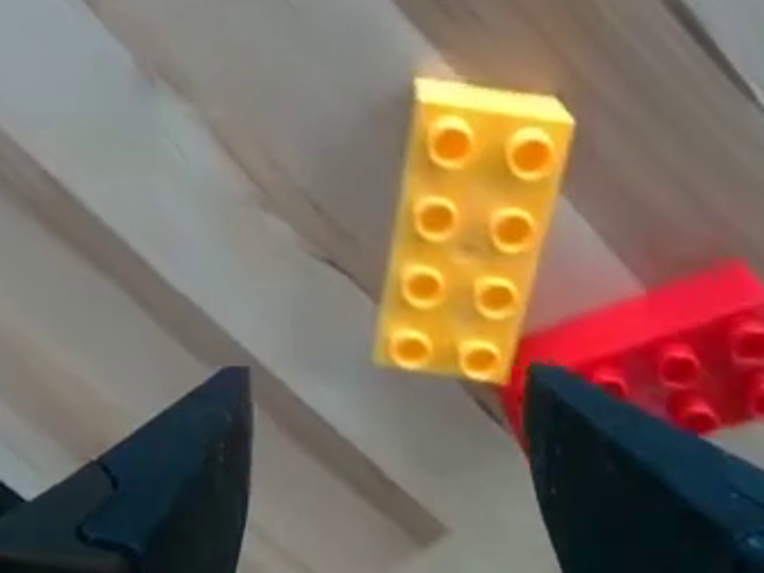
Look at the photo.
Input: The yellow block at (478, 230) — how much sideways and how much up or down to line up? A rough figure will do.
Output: You point straight at the yellow block at (478, 230) after moving 2 centimetres right and 1 centimetre up.
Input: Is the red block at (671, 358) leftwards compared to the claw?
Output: no
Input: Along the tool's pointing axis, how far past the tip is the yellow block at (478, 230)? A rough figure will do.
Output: For the fingertips to be even with the yellow block at (478, 230), the arm must advance 6 centimetres.
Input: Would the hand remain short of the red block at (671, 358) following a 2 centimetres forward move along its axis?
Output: yes
